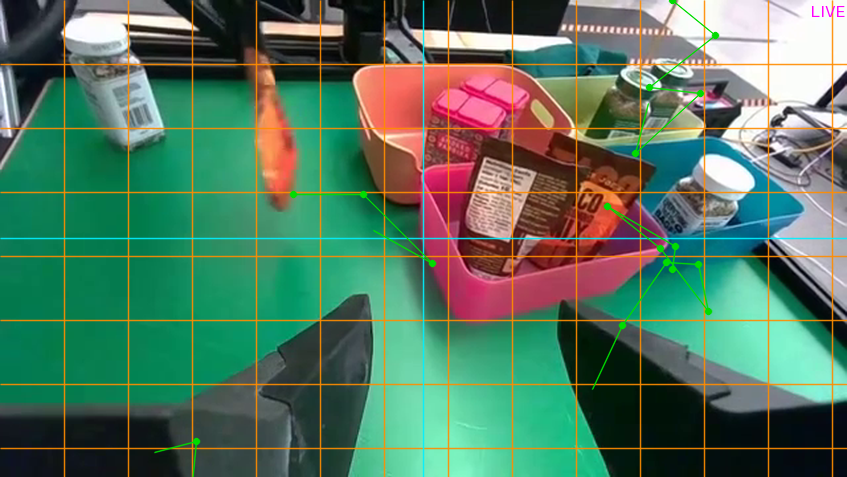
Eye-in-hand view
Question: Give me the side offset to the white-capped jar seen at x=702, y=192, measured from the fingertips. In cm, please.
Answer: 21.8 cm right

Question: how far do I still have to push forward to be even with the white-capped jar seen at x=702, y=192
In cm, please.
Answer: about 25.6 cm

